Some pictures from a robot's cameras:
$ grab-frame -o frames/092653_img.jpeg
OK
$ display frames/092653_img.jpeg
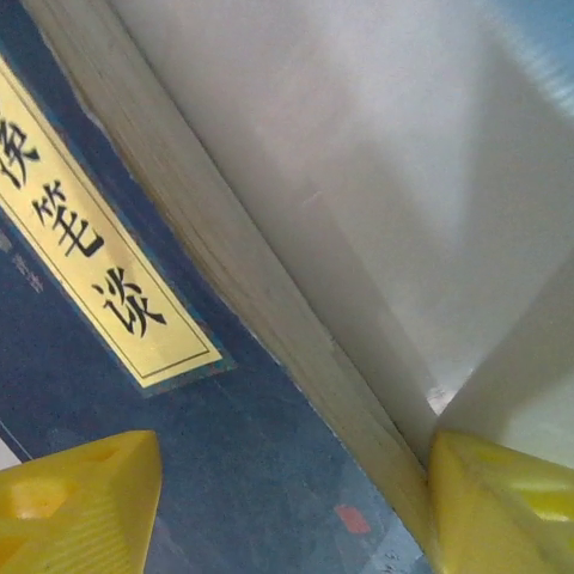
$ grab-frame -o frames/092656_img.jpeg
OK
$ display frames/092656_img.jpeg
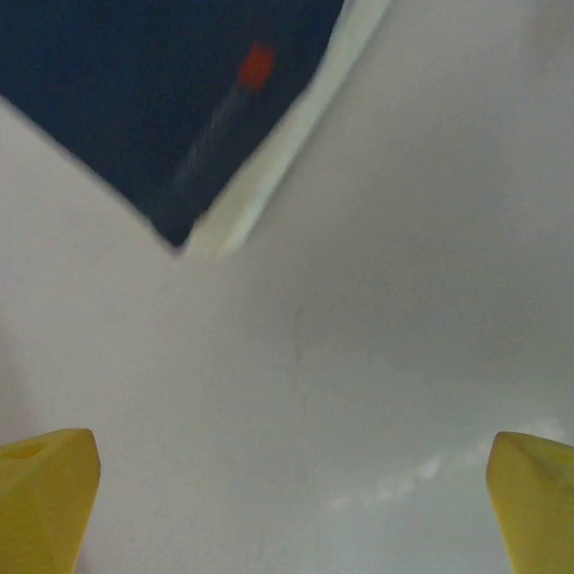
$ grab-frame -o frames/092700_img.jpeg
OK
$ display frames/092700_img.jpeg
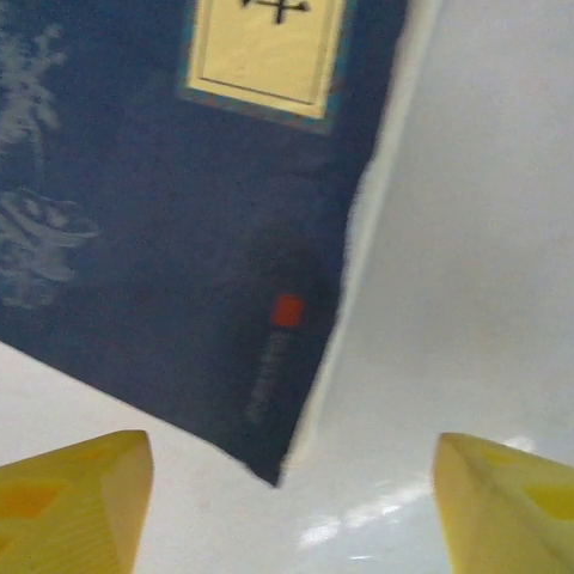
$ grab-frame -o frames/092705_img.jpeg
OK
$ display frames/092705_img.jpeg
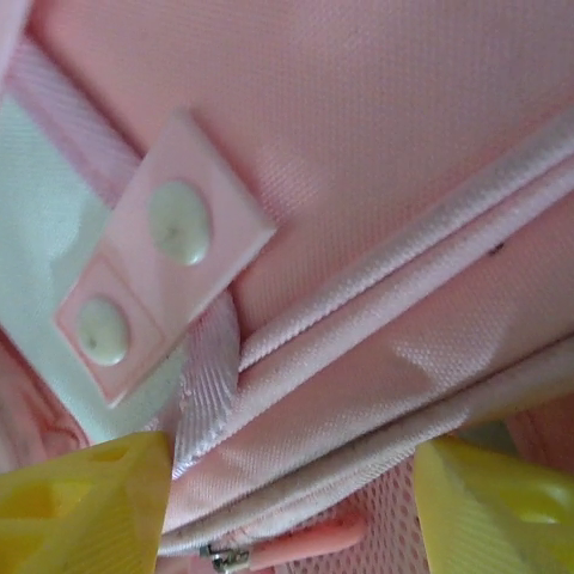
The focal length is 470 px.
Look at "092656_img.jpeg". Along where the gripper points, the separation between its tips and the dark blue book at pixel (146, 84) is 1.5 in.
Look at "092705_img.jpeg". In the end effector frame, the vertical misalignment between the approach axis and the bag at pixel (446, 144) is 2.4 in up.
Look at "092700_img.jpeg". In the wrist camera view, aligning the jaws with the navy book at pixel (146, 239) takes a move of 1.4 in to the left and 1.2 in up.
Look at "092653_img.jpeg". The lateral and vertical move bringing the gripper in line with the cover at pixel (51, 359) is 2.4 in to the left and 0.1 in up.
